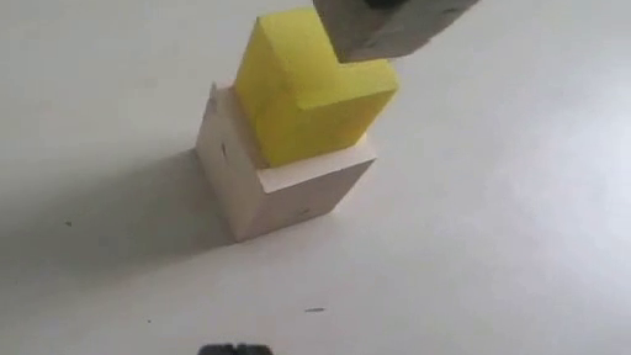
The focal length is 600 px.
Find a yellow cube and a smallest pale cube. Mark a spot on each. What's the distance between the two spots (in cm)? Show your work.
Yellow cube: pixel (308, 105), depth: about 29.9 cm
Smallest pale cube: pixel (265, 200), depth: about 35.6 cm
Difference in the image plane: about 4.8 cm
Depth difference = 35.6 - 29.9 = 5.7 cm
Distance = sqrt(difference in the image plane^2 + depth difference^2) = sqrt(4.8^2 + 5.7^2) = 7.5 cm
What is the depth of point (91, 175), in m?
0.413
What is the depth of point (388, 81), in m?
0.315
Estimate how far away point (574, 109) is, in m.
0.527
